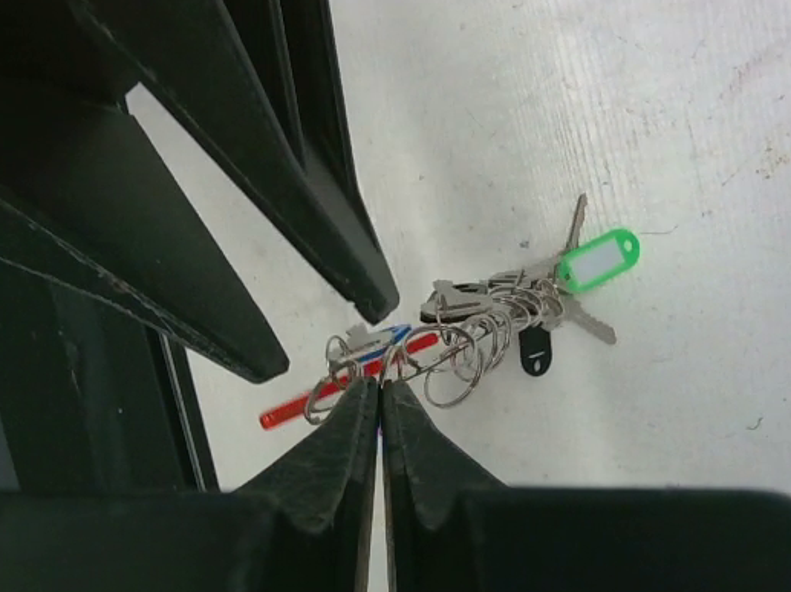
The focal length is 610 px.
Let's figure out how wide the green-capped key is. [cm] 2.2 cm
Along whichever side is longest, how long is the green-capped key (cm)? 4.6 cm
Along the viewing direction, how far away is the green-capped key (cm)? 31.8 cm
